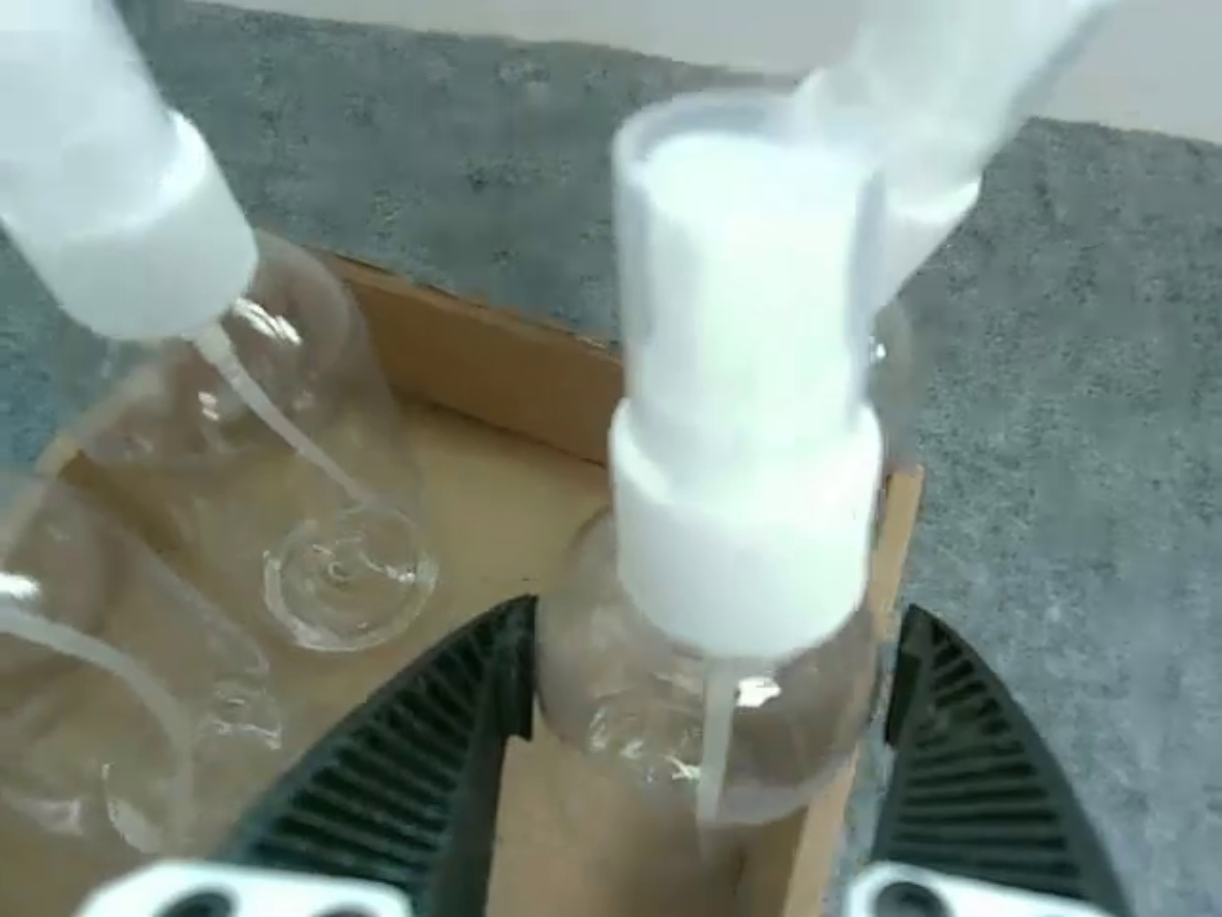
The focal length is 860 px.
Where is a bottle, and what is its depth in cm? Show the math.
Location: (231, 392)
Edges: (77, 423), (291, 245)
Size in pixels = sqrt((291 - 77)**2 + (423 - 245)**2) = 278 px
Actual size ~ 3.6 cm
Depth = focal length * actual size / size in pixels = 860 * 3.6 / 278 = 11.1 cm
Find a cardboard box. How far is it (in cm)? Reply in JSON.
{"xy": [510, 400], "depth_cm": 20.2}
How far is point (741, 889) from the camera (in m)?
0.159
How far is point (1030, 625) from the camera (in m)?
0.194
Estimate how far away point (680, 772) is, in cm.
10.4
